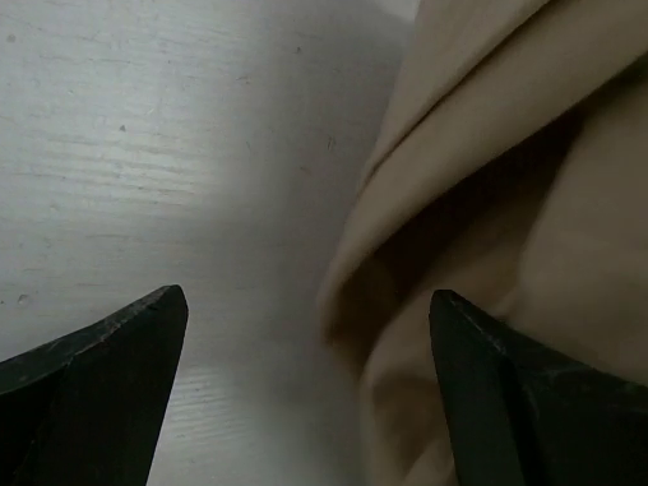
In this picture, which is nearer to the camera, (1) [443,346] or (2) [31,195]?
(1) [443,346]

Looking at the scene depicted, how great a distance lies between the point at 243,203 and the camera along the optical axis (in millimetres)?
218

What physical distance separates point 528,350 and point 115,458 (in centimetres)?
8.6

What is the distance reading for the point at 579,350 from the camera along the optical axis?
11.7 cm

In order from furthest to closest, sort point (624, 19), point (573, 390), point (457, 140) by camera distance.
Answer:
point (457, 140) > point (624, 19) > point (573, 390)

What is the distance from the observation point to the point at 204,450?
0.684 feet

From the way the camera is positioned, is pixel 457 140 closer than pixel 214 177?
Yes

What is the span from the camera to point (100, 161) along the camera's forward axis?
0.627 feet

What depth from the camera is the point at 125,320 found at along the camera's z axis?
0.114 metres

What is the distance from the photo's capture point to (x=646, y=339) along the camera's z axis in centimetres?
10.8

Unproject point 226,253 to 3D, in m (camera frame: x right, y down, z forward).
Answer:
(-0.042, 0.004, 0.214)

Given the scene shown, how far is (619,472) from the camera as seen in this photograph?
56 millimetres

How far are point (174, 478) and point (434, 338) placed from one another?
0.424 feet

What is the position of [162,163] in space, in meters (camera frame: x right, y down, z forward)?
(-0.065, -0.032, 0.202)

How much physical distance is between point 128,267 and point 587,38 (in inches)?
6.65

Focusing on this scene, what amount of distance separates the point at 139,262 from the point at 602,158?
0.163 meters

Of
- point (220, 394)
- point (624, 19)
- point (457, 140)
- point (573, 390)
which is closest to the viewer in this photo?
point (573, 390)

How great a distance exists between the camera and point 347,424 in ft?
0.794

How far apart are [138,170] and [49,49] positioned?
0.053 m

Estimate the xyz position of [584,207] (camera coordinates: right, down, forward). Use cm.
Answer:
(6.5, -0.9, 12.3)

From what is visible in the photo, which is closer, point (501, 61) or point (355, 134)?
point (501, 61)

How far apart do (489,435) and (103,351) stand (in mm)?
77

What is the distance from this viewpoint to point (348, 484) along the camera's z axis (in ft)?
0.794
